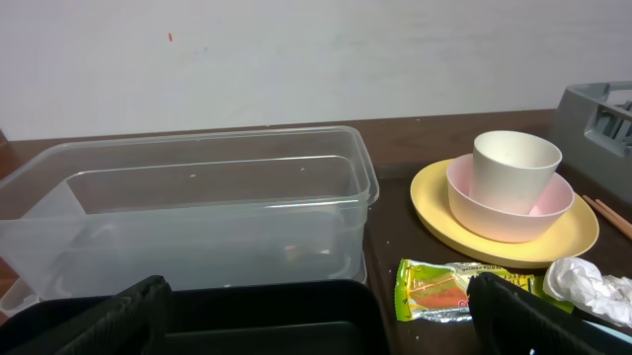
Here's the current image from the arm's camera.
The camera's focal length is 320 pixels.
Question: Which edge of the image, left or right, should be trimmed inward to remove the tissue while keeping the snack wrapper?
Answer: right

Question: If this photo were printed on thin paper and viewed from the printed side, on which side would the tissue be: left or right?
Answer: right

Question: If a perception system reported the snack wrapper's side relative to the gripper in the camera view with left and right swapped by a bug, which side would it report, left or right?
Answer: left

